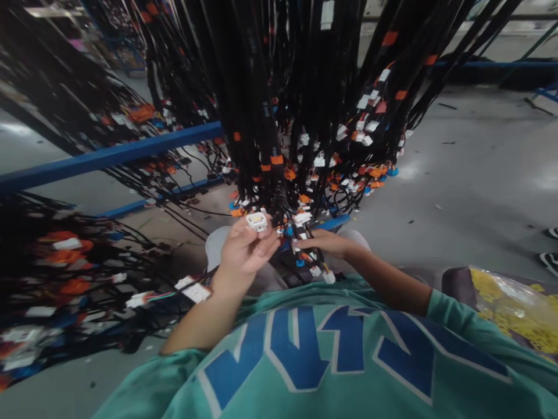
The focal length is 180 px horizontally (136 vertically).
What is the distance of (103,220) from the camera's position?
0.61 metres

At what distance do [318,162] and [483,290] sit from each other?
1.986 feet

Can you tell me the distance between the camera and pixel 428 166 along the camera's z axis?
1.37m

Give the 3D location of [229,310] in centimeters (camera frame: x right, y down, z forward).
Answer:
(-6.4, 17.4, 24.2)

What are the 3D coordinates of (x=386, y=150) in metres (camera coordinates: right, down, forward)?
(0.301, -0.217, 0.503)

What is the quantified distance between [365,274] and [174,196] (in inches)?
42.91

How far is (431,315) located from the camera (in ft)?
0.76

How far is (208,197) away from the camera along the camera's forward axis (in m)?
1.21

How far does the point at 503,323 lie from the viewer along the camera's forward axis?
40.5 centimetres

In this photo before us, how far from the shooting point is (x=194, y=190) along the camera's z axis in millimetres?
1035

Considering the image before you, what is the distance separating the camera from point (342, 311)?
0.19 meters

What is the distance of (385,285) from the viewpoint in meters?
0.28

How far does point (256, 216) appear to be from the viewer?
200 millimetres

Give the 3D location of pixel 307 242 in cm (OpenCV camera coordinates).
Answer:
(5.3, 7.9, 32.8)

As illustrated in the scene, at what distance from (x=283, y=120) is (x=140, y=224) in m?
1.14
